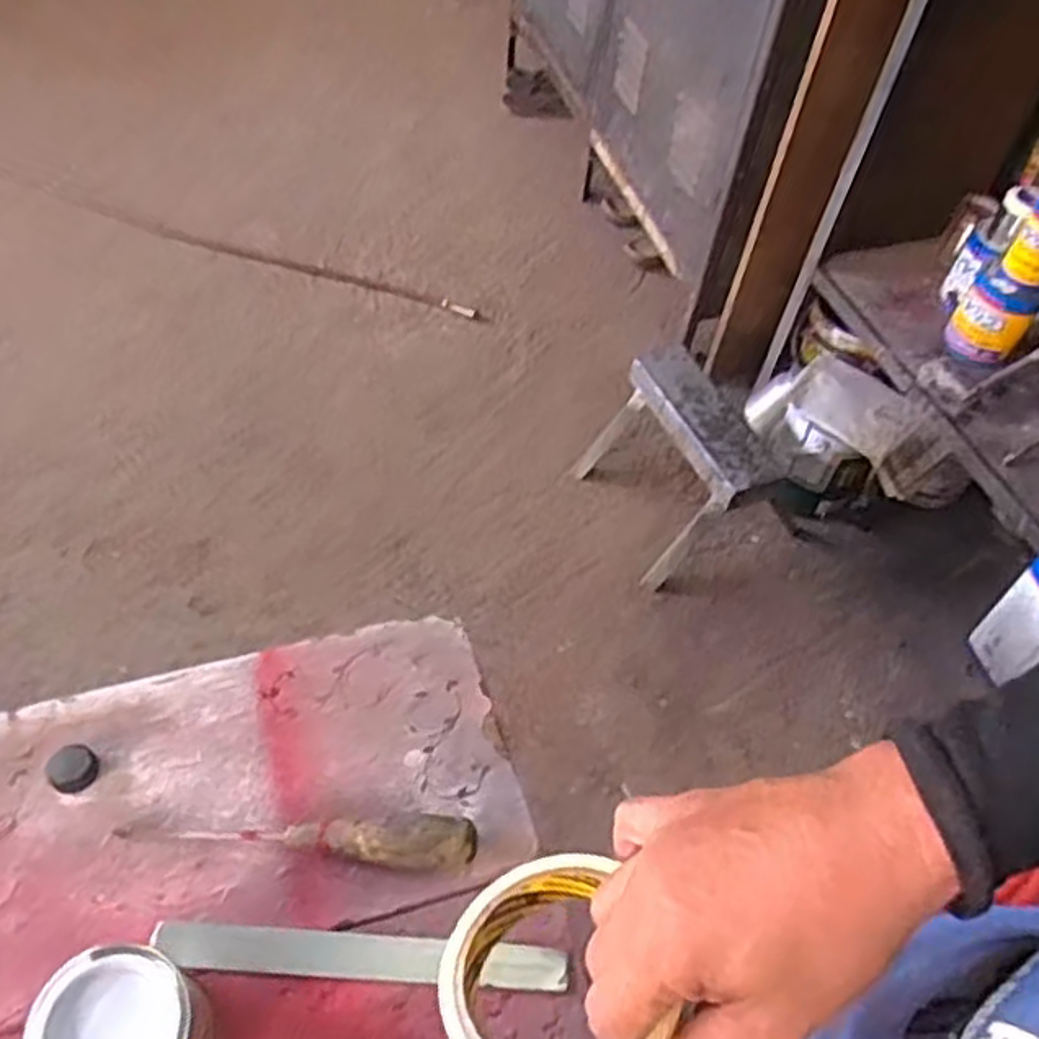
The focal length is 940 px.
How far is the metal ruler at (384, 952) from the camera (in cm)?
55.1
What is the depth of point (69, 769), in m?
0.599
